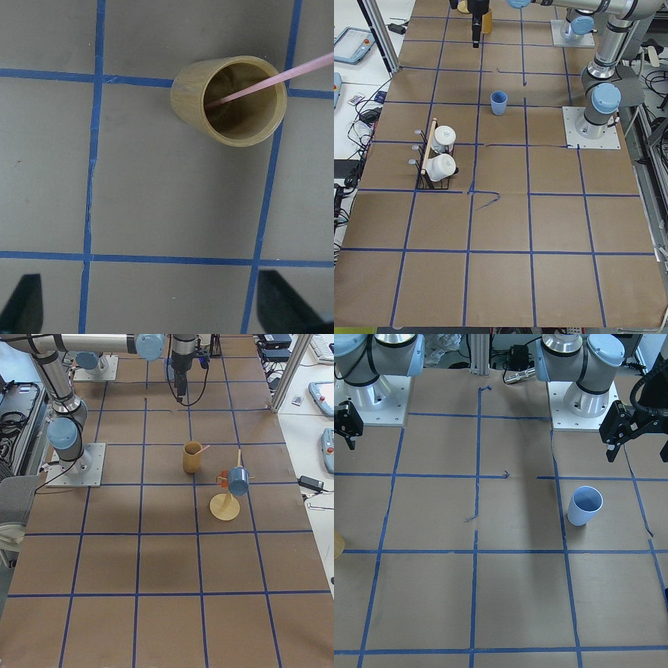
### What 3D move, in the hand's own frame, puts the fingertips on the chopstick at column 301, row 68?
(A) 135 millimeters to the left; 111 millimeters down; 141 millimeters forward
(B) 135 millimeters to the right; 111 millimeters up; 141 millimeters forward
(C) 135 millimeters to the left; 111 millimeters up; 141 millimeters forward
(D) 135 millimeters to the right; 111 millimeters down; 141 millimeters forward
B

